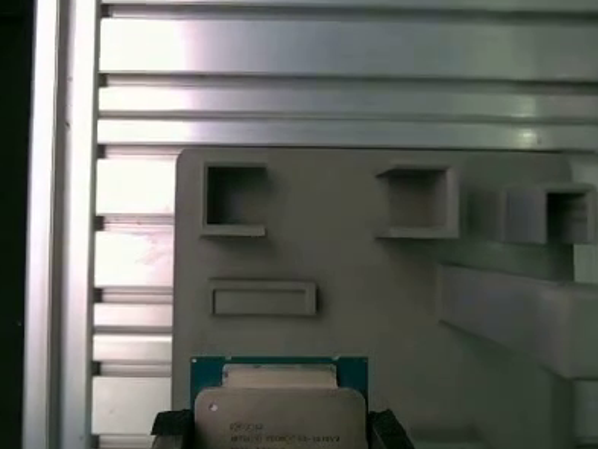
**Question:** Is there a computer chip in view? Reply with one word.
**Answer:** Yes

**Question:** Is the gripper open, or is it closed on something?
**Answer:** The gripper is closed on the processor, with a dark finger at each side of it.

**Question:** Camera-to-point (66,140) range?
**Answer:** That's 326 millimeters.

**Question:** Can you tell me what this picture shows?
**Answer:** A gripper holds a computer processor with a metal lid and a green edge above a grey fixture with raised holders, which sits on a ridged metal surface.

